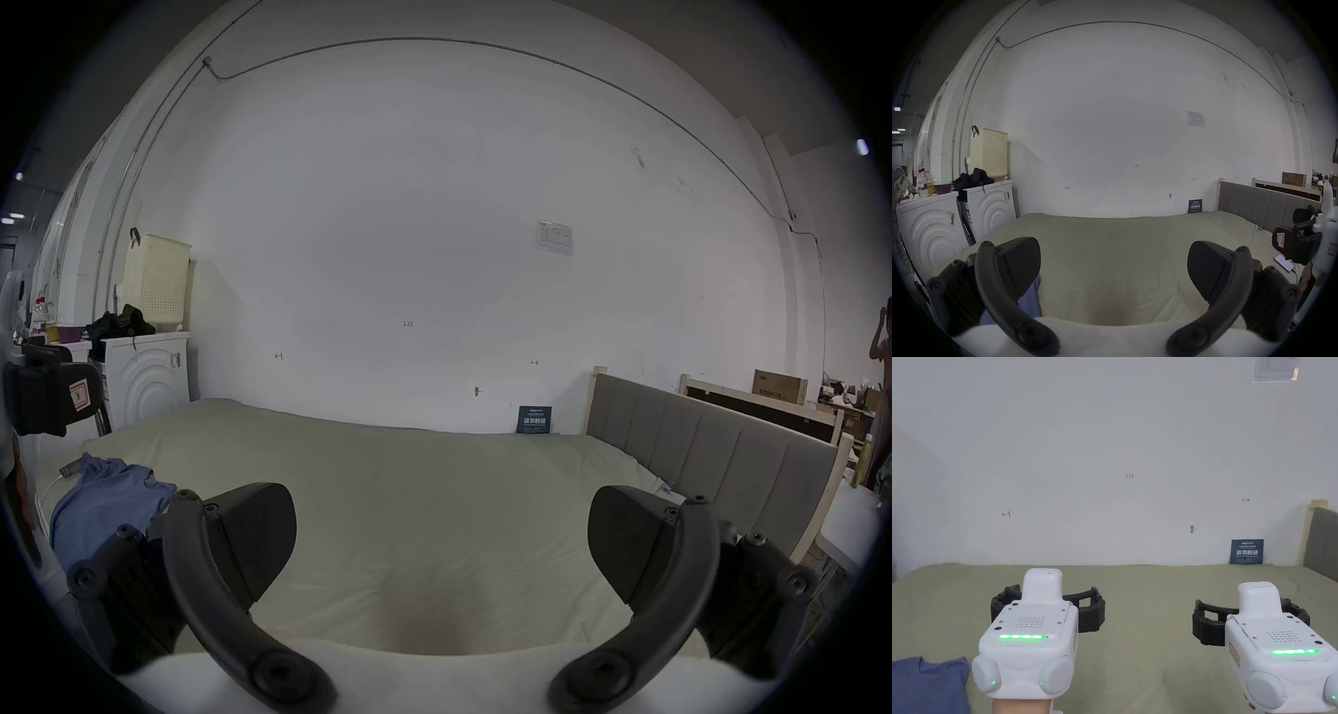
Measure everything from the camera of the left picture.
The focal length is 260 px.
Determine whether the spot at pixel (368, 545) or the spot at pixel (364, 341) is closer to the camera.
The spot at pixel (368, 545), I think.

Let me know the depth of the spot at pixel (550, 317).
Somewhere near 121.1 centimeters.

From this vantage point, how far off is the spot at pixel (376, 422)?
Somewhere near 119.3 centimeters.

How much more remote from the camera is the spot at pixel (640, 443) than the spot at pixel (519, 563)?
About 35.7 centimeters.

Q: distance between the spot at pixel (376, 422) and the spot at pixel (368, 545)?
They're about 79.1 centimeters apart.

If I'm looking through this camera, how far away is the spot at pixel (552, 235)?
Approximately 117.4 centimeters.

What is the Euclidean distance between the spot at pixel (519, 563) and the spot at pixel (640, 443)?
Around 67.6 centimeters.

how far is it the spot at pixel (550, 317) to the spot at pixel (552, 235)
approx 42.7 centimeters

